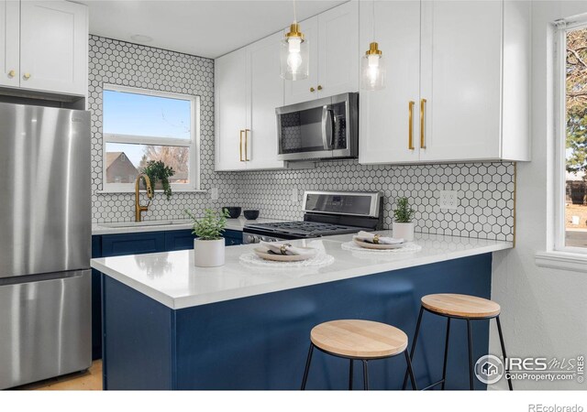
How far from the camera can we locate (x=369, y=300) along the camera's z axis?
2.02 m

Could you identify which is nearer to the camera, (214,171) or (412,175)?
(412,175)

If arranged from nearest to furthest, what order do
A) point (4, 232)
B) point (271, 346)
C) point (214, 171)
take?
point (271, 346) < point (4, 232) < point (214, 171)

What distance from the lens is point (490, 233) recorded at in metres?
2.67

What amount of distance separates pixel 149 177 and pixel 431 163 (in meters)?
2.38

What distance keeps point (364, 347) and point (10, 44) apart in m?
2.80

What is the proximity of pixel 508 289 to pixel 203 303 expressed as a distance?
6.39 feet

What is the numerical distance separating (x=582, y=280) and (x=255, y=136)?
257 centimetres

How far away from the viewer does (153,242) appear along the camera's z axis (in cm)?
351

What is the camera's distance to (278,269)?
1747mm

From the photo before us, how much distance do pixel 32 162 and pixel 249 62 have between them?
1929mm

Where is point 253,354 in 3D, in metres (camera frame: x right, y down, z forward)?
(-0.14, 0.52, 1.63)

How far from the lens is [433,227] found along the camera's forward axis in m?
2.95

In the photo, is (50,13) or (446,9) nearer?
(446,9)

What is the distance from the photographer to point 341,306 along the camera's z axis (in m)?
1.91

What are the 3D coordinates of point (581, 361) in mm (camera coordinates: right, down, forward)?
(1465, 792, 2359)

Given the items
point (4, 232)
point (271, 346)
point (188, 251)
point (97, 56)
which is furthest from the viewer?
point (97, 56)

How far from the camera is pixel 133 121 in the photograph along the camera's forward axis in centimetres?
411

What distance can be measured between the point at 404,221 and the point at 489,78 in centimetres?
85

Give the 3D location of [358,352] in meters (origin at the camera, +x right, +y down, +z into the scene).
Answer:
(0.20, 0.46, 1.45)

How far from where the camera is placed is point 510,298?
2617mm

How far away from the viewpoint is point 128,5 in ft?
10.3

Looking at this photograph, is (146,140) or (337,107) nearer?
(337,107)
